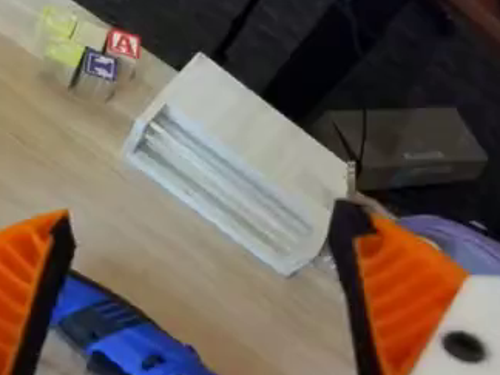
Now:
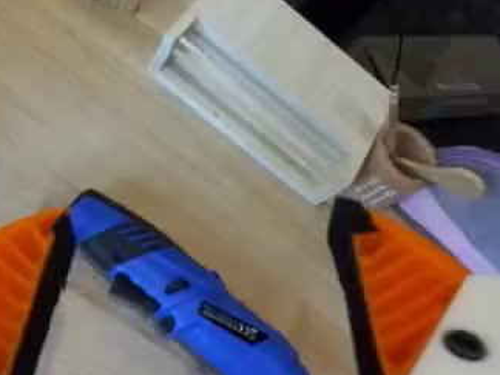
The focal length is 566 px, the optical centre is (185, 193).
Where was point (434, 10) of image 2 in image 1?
[395, 85]
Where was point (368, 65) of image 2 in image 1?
[333, 139]
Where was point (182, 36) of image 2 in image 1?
[153, 121]
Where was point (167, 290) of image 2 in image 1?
[143, 366]
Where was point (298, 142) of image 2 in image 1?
[266, 217]
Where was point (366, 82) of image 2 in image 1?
[325, 157]
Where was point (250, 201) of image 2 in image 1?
[223, 274]
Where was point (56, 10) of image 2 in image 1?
[34, 100]
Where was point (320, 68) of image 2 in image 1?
[282, 147]
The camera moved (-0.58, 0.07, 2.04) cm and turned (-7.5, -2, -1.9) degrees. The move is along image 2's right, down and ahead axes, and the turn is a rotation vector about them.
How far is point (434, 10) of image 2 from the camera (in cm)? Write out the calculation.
In image 1: (395, 85)
Lens distortion: small
With the camera's turn undone = (395, 85) rotated by (7.5, 2, 1.9) degrees = (430, 11)
Parallax in x = 430 - 434 = -4 px, too small to triangulate
Estimated depth ~ 204.8 cm
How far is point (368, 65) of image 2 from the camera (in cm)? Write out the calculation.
In image 1: (333, 139)
Lens distortion: small
With the camera's turn undone = (333, 139) rotated by (7.5, 2, 1.9) degrees = (361, 67)
Parallax in x = 361 - 368 = -7 px, too small to triangulate
Estimated depth ~ 162.8 cm
